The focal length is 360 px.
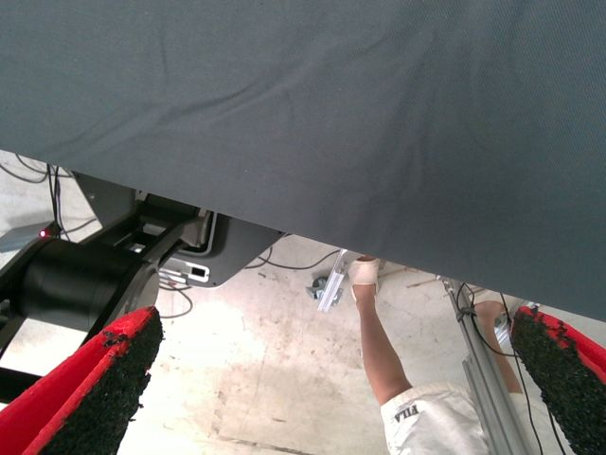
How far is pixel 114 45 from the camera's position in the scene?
0.209 meters

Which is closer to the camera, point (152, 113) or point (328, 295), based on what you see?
point (152, 113)

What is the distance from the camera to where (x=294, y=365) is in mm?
1767

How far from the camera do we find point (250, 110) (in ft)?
0.737

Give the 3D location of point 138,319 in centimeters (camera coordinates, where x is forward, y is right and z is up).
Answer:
(8.5, -4.0, -2.3)

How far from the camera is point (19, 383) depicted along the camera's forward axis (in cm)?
38.1

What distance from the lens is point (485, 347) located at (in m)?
0.985

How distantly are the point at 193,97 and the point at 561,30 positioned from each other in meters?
0.208

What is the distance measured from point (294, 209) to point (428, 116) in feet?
0.352

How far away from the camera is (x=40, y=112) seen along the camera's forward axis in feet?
0.761

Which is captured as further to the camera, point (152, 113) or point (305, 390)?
point (305, 390)

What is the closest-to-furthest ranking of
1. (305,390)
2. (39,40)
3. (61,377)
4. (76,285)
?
(61,377), (39,40), (76,285), (305,390)

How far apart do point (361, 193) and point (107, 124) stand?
0.173 metres

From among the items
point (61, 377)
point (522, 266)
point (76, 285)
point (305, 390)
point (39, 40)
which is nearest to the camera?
point (61, 377)

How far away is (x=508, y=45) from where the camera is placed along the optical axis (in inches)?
7.69

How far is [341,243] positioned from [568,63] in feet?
0.573

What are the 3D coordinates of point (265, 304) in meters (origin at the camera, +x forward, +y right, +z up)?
(1.572, -0.188, -0.356)

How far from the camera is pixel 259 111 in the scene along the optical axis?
8.84 inches

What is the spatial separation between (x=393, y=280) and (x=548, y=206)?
1271 millimetres

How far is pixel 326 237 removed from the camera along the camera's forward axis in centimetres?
27.2

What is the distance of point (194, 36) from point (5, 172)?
1376 millimetres

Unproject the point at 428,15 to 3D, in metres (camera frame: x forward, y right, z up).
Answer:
(0.190, 0.063, 0.109)

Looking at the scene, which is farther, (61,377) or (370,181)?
(370,181)
